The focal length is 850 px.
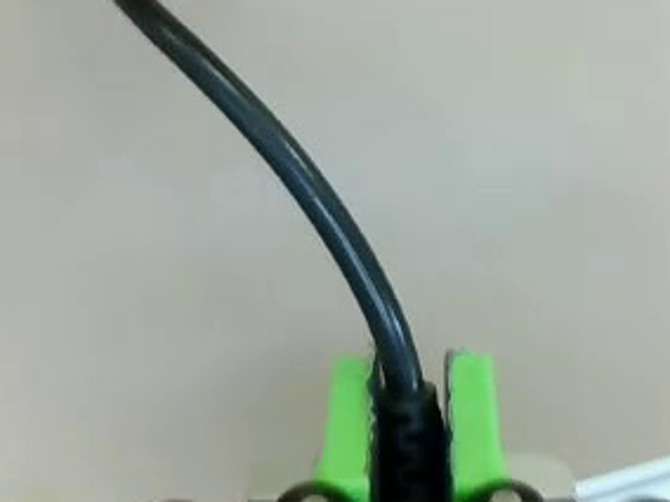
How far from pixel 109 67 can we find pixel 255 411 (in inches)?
5.57

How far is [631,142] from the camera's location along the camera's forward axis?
12.30 inches

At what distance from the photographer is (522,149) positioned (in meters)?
0.313

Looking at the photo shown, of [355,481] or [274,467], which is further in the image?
[274,467]

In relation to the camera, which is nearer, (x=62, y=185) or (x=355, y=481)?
(x=355, y=481)

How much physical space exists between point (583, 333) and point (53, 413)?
0.685 ft

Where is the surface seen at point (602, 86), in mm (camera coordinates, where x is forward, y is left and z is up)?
(311, -102, 63)

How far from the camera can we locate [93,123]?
1.029 ft

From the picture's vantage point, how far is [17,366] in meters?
0.320

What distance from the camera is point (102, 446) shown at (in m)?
0.322

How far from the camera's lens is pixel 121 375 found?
0.320 metres

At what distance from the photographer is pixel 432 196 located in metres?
0.314

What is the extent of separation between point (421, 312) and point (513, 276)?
0.122ft

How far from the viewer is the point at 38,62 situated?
31.2 centimetres

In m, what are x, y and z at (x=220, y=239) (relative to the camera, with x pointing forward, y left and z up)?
(0.316, 0.043, 0.004)

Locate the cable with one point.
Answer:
(225, 90)

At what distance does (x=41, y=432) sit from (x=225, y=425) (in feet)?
0.246
